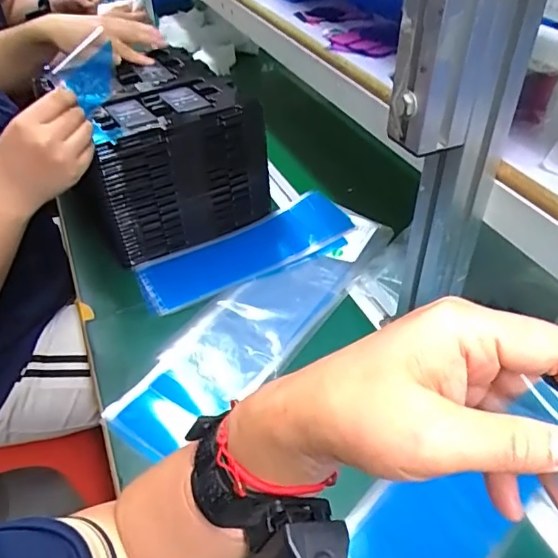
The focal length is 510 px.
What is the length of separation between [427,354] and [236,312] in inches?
15.14

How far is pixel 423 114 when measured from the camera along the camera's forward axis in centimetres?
32.7

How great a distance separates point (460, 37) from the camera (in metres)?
0.300

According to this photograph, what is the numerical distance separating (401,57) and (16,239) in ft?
1.384

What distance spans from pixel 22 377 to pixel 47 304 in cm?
10.2

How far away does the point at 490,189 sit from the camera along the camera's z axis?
392 millimetres

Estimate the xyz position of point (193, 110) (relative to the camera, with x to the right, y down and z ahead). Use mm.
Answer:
(-102, -202, 604)

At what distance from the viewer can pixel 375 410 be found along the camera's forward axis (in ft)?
0.611

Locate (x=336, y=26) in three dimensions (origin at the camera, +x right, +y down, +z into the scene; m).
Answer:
(0.070, -0.307, 0.610)

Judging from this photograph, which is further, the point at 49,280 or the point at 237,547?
the point at 49,280

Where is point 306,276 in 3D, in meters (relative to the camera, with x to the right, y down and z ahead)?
(0.034, -0.003, 0.613)

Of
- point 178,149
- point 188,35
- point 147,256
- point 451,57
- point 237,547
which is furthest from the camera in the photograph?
point 188,35

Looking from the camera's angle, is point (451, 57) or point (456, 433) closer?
point (456, 433)

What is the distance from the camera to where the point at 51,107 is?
0.473m

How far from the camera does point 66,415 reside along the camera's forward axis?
70.2 cm

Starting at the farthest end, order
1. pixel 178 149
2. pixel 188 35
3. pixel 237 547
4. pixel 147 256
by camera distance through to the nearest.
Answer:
pixel 188 35 > pixel 147 256 > pixel 178 149 > pixel 237 547

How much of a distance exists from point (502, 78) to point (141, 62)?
537 mm

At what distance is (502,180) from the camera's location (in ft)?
1.264

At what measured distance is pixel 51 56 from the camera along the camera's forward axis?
2.290 feet

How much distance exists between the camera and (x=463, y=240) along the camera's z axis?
424 millimetres

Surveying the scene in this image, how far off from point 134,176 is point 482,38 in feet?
1.273

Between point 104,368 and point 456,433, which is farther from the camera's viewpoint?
point 104,368

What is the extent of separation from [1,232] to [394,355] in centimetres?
46.9
